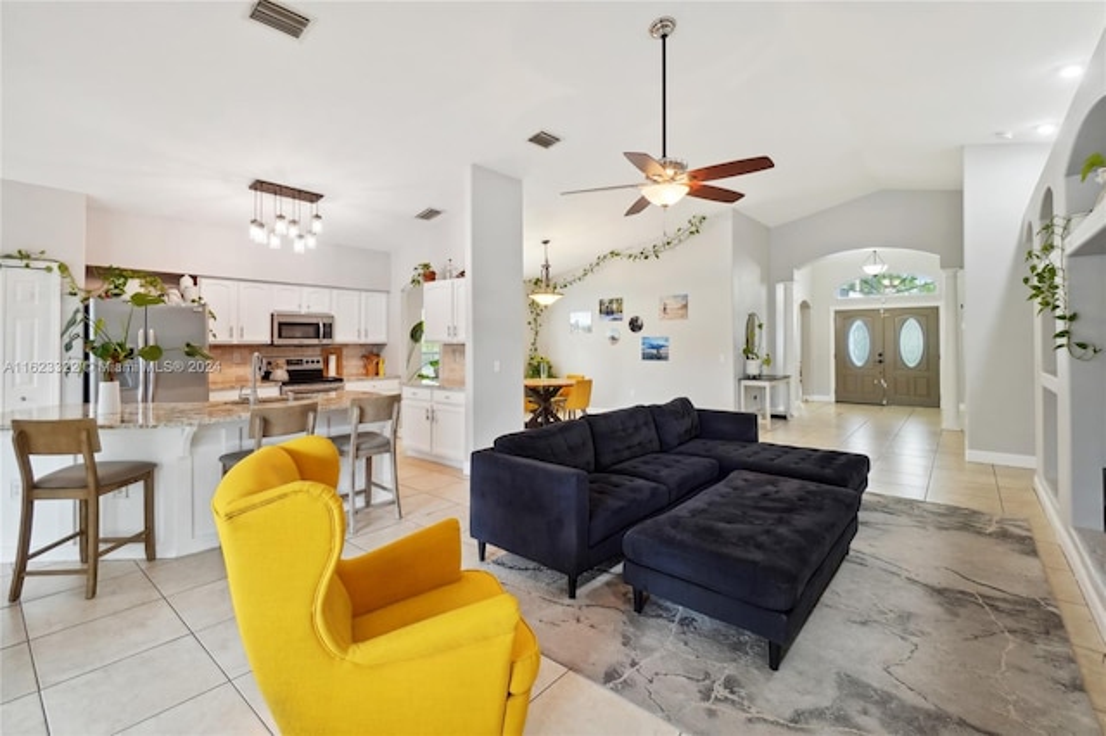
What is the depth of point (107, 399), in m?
3.33
